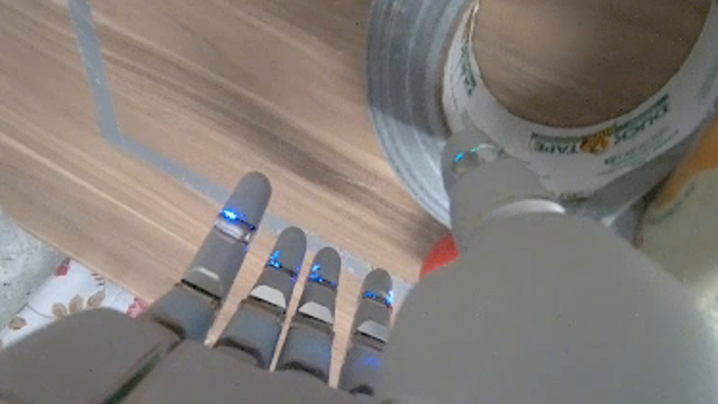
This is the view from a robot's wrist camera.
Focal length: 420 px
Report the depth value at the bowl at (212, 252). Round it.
The camera can't see the bowl from here.
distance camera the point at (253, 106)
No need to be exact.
About 255mm.
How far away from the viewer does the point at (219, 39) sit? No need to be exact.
Its depth is about 239mm.
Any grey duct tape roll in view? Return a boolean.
True
